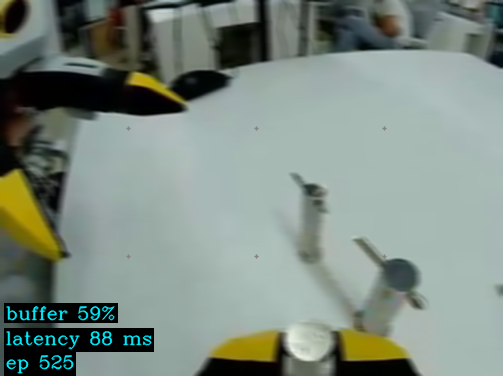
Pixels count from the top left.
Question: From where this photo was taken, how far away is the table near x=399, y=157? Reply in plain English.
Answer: The range from the camera to the table near x=399, y=157 is 29.3 cm.

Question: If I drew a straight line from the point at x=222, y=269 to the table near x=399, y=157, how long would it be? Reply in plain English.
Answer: A string stretched from the point at x=222, y=269 to the table near x=399, y=157 would measure 22.5 cm.

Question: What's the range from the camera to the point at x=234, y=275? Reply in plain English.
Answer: The camera sees the point at x=234, y=275 at a depth of 20.3 cm.

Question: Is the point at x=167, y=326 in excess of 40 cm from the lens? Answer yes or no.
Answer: No.

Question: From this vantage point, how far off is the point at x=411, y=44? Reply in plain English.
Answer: Along the camera's viewing axis, the point at x=411, y=44 is 178.4 cm out.

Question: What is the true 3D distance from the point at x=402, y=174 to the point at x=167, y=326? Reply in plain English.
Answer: The actual distance between the point at x=402, y=174 and the point at x=167, y=326 is close to 25.6 cm.

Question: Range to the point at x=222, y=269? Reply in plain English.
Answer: The point at x=222, y=269 lies at roughly 20.7 cm from the camera.

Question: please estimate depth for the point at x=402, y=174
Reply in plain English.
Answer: From the viewpoint of this photo, the point at x=402, y=174 is 26.9 cm away.

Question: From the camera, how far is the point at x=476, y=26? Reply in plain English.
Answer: The point at x=476, y=26 is at a depth of 236.4 cm.

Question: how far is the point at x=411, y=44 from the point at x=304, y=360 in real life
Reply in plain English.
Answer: From the point at x=304, y=360 to the point at x=411, y=44 it is 236.6 cm.

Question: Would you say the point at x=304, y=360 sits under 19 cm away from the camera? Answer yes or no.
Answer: Yes.

